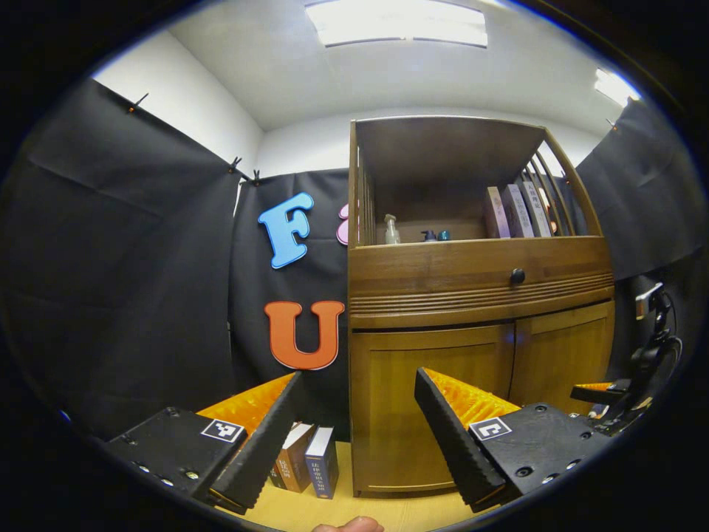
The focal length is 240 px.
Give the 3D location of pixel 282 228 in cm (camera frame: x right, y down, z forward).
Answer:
(-27.9, -16.3, 87.3)

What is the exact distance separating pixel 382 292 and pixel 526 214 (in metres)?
0.465

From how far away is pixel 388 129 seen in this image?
0.511 metres

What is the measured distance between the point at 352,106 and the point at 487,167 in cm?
155.2

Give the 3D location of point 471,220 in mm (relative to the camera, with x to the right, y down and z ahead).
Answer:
(372, -166, 675)

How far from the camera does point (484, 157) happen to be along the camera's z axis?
1.838 feet

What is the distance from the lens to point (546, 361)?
0.254 m

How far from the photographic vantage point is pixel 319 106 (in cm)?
152.7

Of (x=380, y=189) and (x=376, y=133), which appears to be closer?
(x=376, y=133)

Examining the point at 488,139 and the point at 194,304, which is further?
the point at 194,304

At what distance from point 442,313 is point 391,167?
21.28 inches

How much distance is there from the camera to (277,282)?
0.812 metres

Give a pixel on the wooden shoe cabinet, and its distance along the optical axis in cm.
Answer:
(482, 295), 29.7 cm

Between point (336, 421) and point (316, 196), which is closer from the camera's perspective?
point (336, 421)

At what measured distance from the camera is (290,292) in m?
0.794

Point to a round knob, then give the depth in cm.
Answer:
[517,276], 28.4 cm

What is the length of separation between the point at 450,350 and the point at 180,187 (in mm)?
934

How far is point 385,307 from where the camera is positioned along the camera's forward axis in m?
0.321

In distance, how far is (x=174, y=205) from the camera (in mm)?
602
